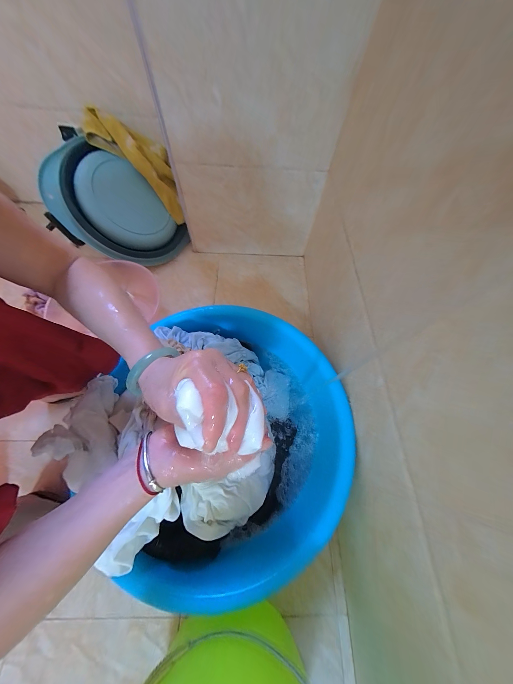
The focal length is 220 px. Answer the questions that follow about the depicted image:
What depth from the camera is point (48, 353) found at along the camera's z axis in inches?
11.03

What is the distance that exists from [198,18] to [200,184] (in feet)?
0.86

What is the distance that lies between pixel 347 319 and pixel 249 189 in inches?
18.09

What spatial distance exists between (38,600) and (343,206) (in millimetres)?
743

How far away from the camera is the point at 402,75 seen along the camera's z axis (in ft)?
1.28

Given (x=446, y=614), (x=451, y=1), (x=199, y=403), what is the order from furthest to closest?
(x=451, y=1)
(x=446, y=614)
(x=199, y=403)

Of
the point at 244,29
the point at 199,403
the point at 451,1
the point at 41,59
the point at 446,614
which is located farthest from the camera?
the point at 41,59

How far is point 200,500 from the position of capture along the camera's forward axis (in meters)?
0.35

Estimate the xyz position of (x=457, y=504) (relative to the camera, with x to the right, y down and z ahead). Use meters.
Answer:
(0.195, 0.158, 0.210)

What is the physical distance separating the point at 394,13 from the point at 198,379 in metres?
0.62

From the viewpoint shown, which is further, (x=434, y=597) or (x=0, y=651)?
(x=434, y=597)

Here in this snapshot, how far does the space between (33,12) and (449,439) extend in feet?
3.64

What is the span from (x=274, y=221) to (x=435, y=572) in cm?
79.2

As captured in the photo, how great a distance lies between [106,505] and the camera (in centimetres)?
20.1

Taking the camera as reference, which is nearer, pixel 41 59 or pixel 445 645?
pixel 445 645

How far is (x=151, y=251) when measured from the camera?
708 mm

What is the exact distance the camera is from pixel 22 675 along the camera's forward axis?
375 millimetres

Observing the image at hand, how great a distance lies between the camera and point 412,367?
266mm

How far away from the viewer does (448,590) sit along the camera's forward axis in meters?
0.21

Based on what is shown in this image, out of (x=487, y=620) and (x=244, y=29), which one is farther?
(x=244, y=29)

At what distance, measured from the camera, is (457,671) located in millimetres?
204

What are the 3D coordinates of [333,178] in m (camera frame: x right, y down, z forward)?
(0.196, -0.414, 0.548)

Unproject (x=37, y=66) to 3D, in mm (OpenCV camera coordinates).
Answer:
(-550, -691, 542)
